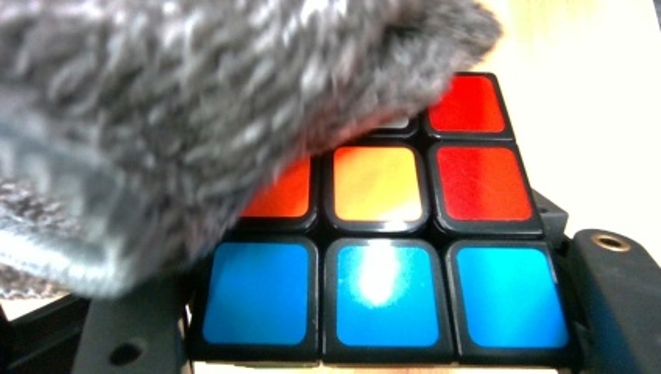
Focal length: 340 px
distance the point at (644, 194) to the point at (650, 147) (mm): 25
sensor-to-point at (470, 159) distance (mm): 76
straight-line distance the point at (510, 229) to the point at (58, 340) (mm): 87
lens-to-point at (289, 246) distance (mm): 67
